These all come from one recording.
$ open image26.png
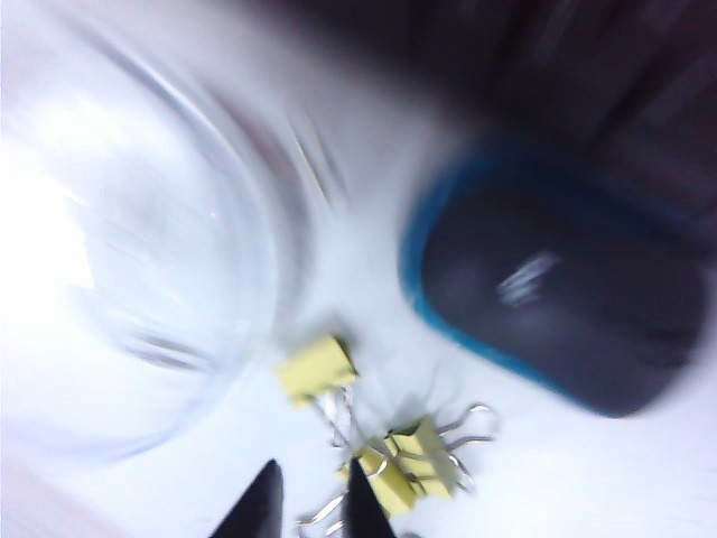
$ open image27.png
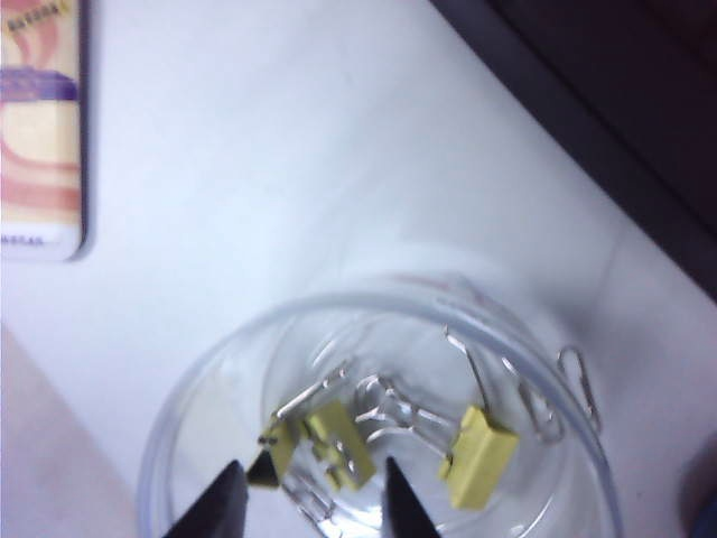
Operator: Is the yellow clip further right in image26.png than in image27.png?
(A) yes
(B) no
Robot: B
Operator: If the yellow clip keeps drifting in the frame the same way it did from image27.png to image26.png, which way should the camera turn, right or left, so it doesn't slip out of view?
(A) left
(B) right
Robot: A
